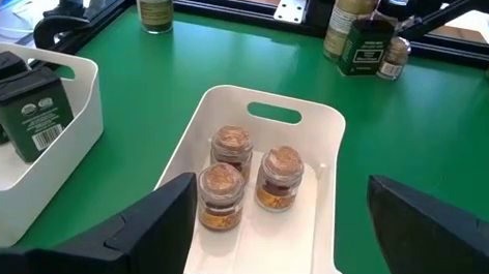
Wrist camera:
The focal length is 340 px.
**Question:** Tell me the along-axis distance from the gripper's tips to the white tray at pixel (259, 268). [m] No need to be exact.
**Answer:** around 0.13 m

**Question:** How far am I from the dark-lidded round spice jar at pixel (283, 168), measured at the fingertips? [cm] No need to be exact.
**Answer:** around 19 cm

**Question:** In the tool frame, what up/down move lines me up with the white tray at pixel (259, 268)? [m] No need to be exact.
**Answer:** down: 0.15 m

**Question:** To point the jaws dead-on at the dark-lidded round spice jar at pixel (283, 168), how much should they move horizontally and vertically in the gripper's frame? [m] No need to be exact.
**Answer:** right: 0.02 m, down: 0.07 m

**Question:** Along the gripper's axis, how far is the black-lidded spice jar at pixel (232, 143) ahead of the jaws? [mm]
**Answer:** around 192 mm

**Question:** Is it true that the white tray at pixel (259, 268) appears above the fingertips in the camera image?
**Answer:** no

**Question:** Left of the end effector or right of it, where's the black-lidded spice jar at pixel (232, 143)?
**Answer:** left

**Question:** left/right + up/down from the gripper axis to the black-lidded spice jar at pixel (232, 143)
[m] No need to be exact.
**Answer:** left: 0.02 m, down: 0.06 m

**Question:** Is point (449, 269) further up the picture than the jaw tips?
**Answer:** no

